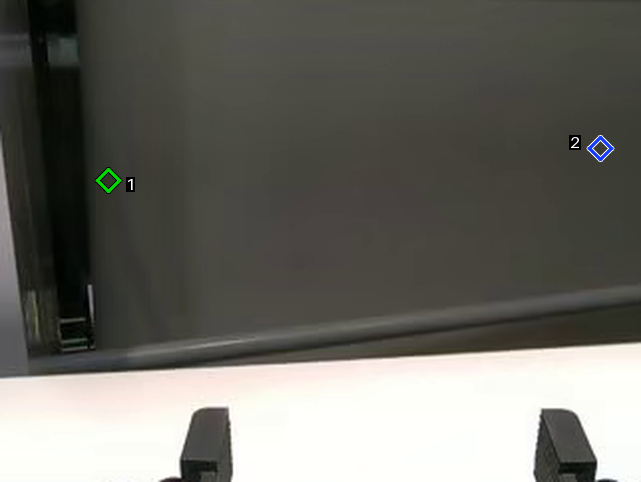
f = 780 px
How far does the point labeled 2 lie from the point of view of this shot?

101.2cm.

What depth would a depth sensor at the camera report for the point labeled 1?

87.2cm.

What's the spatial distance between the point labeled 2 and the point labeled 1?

62.2cm.

